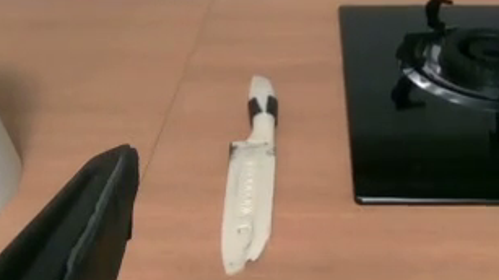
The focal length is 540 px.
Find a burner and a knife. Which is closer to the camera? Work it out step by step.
Burner: pixel (491, 62), depth ≈ 58.6 cm
Knife: pixel (247, 194), depth ≈ 42.7 cm
Comparison: 42.7 < 58.6
Closer to the camera: knife
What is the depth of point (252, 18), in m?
0.688
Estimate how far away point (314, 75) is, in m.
0.584
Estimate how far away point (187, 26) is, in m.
0.667
